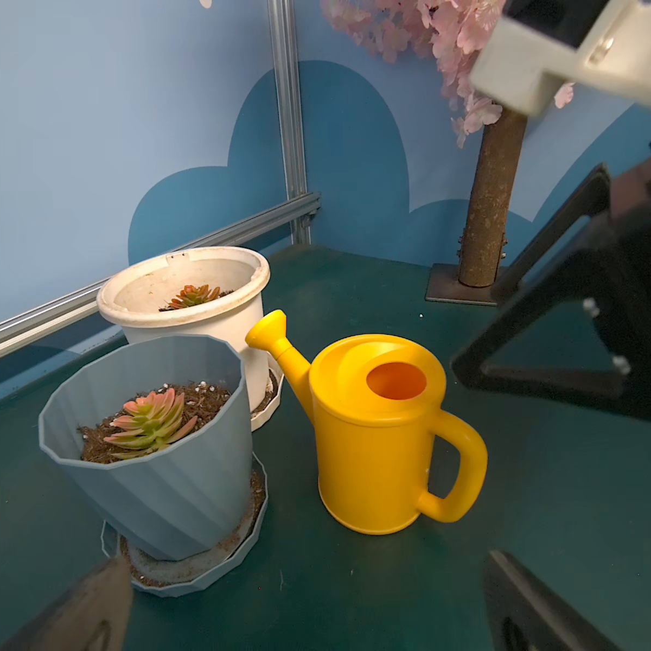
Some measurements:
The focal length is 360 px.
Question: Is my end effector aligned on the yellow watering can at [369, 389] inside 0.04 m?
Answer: No.

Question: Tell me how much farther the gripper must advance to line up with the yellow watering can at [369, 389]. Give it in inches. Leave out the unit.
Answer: 5.6

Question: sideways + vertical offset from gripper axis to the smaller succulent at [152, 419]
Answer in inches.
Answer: 4.3 to the left / 2.6 down

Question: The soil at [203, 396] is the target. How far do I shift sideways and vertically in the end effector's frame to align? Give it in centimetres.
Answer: 8.4 to the left / 7.6 down

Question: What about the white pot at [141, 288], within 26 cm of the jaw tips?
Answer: No.

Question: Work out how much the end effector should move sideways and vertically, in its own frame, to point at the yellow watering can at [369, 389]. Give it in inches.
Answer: 1.6 to the right / 1.7 down

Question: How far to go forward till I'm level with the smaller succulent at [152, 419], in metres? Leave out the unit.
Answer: 0.146

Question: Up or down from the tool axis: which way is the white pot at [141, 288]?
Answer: down

